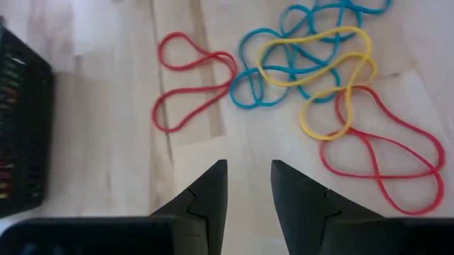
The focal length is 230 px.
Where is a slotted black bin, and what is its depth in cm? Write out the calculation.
Pixel: (25, 71)
Edges: (26, 47), (26, 210)
Apparent span = 210 - 47 = 163 px
Actual span ≈ 13.0 cm
Depth = focal length * actual span / apparent span = 230 * 13.0 / 163 = 18.3 cm
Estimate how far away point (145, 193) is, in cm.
16.9
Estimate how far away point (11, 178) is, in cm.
15.9
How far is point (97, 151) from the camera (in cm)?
18.7
